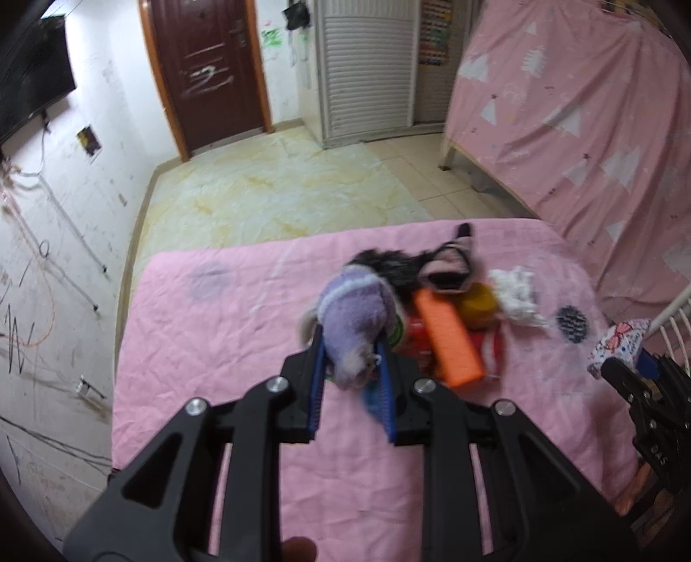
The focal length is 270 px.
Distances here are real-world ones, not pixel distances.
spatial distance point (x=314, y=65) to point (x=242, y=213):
108.4 centimetres.
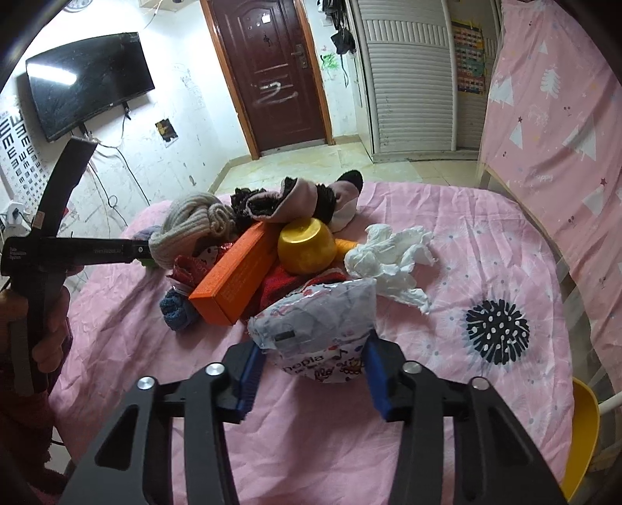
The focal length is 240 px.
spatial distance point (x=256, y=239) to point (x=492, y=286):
17.6 centimetres.
